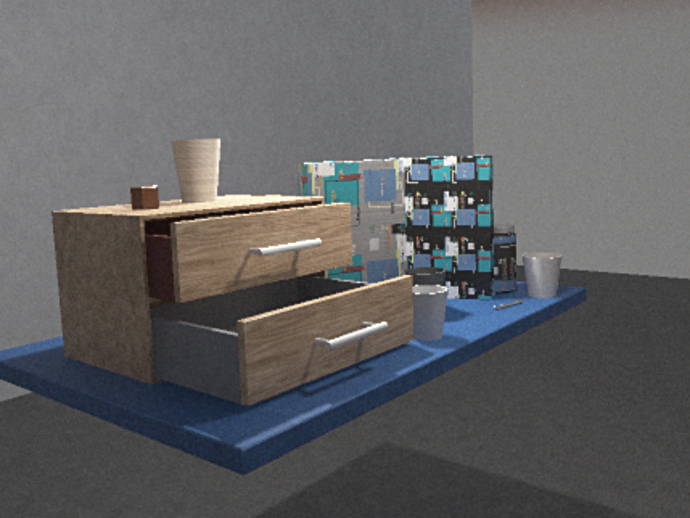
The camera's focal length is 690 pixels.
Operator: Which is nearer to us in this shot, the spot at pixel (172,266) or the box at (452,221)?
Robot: The spot at pixel (172,266)
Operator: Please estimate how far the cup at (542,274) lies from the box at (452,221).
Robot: Approximately 0.21 meters
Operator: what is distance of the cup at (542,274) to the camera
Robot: Approximately 1.37 meters
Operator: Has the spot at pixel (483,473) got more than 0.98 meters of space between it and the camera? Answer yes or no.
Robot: Yes
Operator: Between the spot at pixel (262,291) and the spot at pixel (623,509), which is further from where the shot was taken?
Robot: The spot at pixel (623,509)
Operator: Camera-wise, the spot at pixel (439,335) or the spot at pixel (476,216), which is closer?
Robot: The spot at pixel (439,335)
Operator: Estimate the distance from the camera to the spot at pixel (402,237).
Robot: Approximately 1.29 meters
